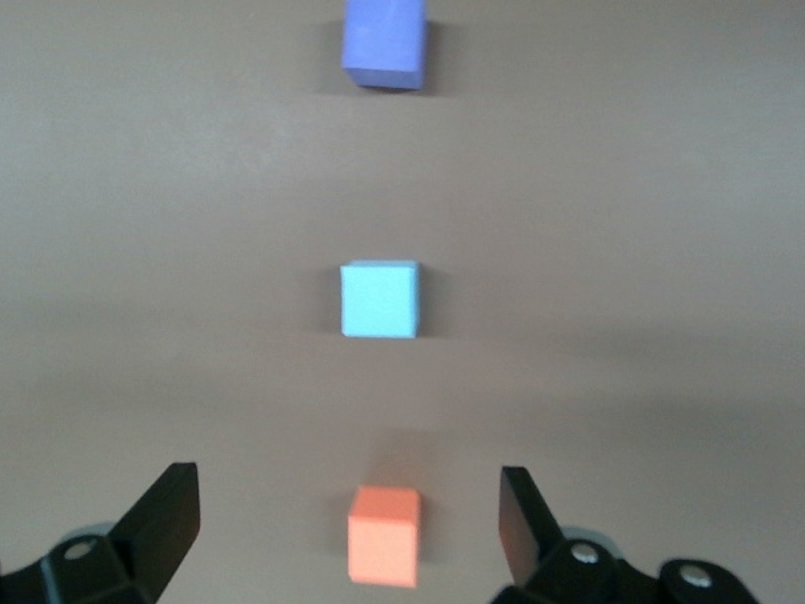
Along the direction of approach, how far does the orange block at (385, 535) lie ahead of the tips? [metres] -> Approx. 0.289 m
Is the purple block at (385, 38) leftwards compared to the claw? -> No
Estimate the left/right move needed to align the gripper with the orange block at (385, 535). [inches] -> 0.4 in to the right
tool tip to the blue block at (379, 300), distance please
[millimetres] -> Approx. 276 mm
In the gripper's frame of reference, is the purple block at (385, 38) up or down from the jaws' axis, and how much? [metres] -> 0.229 m up
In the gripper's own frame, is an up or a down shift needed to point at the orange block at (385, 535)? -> Down
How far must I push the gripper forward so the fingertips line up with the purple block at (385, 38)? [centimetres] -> Approx. 26.9 cm
